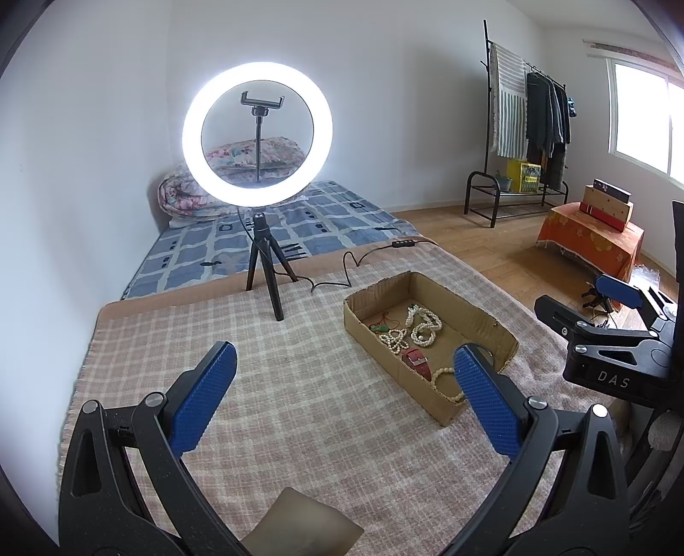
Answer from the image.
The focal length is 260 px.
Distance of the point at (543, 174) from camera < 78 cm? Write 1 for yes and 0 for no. 0
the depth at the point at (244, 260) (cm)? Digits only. 74
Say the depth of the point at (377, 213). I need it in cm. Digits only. 107
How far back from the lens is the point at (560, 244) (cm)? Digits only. 127
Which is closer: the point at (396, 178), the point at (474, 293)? point at (474, 293)
